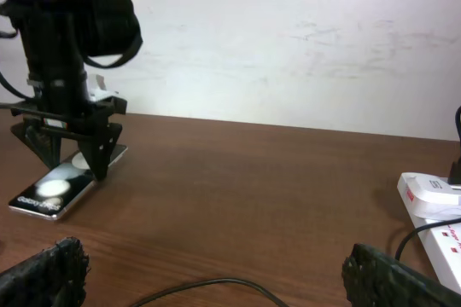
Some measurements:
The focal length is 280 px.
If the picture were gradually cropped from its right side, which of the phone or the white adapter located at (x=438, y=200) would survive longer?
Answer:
The phone
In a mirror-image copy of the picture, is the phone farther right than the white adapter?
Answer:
Yes
